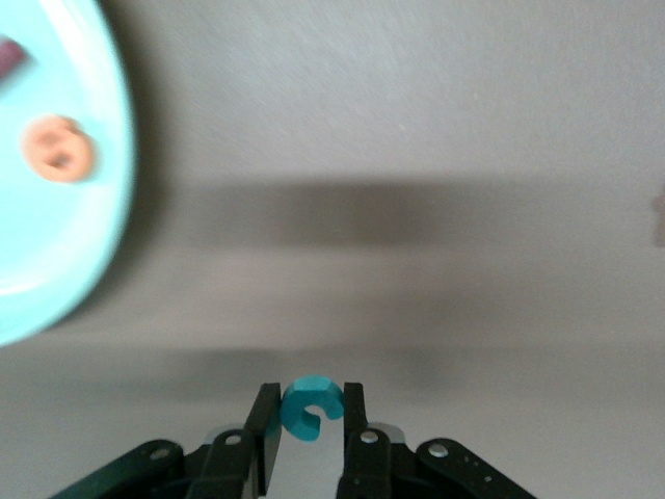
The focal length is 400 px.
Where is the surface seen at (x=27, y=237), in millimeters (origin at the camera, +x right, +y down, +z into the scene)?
(-136, -7, 176)

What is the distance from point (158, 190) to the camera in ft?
0.573

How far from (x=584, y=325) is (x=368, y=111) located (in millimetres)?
141

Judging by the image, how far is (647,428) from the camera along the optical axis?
8.01 inches

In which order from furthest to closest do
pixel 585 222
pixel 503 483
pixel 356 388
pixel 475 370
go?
pixel 475 370 → pixel 585 222 → pixel 356 388 → pixel 503 483

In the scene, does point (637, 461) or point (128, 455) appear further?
point (637, 461)

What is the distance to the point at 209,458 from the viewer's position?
107 mm

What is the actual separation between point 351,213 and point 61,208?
12.4 centimetres

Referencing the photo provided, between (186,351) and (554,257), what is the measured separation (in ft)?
0.587

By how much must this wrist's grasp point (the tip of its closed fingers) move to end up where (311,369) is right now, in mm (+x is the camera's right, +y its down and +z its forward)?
(-2, -5, 35)

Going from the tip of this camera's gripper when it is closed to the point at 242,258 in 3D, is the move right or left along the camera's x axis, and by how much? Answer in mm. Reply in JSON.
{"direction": "left", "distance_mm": 32}

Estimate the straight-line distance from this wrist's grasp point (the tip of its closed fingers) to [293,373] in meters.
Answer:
0.038

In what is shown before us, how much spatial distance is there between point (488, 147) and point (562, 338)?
99mm

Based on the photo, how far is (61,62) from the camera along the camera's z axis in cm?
15.4

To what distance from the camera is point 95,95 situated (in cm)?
15.5

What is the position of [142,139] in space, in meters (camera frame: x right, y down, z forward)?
(-0.081, -0.048, 0.168)

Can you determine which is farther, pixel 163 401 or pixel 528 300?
pixel 163 401

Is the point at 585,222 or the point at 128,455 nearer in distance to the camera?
the point at 128,455

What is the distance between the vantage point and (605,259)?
17.9cm

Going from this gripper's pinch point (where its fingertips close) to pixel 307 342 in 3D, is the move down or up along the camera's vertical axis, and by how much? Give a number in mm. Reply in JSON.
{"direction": "up", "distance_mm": 19}

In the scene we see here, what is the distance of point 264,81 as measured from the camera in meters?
0.161

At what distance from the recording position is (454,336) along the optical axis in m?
0.192

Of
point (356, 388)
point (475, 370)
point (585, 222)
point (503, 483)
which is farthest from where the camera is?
point (475, 370)

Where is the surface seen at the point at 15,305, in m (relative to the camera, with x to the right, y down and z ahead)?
(-0.142, 0.023, 0.177)

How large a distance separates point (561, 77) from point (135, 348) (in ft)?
0.739

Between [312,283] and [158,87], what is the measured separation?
0.342 feet

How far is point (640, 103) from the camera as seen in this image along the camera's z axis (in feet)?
0.524
